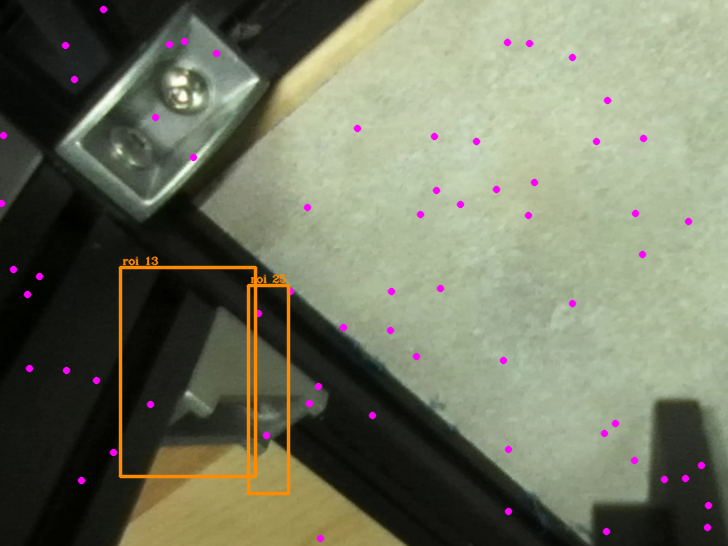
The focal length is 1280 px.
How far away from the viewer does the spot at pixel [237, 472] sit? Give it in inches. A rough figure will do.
about 12 inches
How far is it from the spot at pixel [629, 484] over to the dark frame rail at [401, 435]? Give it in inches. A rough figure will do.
about 2 inches
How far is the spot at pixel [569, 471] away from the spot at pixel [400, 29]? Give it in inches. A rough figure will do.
about 4 inches
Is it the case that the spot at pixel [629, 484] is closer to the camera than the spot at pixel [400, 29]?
no
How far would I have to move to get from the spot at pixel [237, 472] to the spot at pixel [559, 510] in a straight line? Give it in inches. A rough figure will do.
about 3 inches
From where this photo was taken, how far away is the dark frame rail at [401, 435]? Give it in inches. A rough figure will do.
about 10 inches
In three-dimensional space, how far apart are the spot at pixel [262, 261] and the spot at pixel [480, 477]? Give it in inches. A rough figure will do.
about 3 inches
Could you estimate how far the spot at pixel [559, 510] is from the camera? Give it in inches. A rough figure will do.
about 11 inches
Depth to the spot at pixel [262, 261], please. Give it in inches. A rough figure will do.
about 10 inches
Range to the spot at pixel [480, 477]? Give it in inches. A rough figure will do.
about 11 inches
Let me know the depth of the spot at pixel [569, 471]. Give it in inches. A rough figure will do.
about 11 inches
